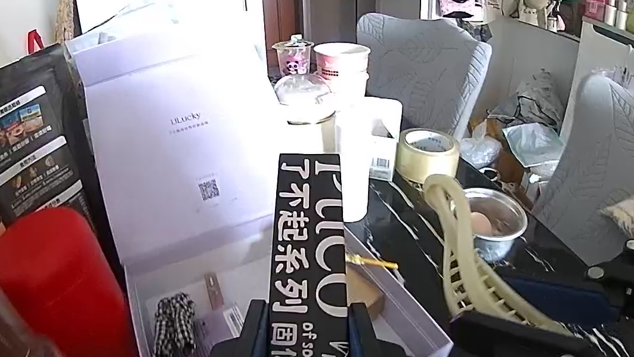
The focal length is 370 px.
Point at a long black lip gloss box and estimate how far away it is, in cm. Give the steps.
Position in the image: (309, 291)
Edges: (268, 311), (347, 312)
Span in pixels = sqrt((347 - 268)^2 + (312 - 311)^2) = 79 px
Actual span ≈ 2.5 cm
Depth = focal length * actual span / span in pixels = 370 * 2.5 / 79 = 11.7 cm
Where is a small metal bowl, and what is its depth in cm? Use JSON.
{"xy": [500, 223], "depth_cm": 40.6}
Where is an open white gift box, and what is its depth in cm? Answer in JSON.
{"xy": [186, 147], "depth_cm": 37.6}
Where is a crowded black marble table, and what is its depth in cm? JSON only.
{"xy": [425, 231], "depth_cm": 44.5}
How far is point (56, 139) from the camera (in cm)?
28.1
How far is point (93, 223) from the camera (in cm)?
33.8
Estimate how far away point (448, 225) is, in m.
0.144
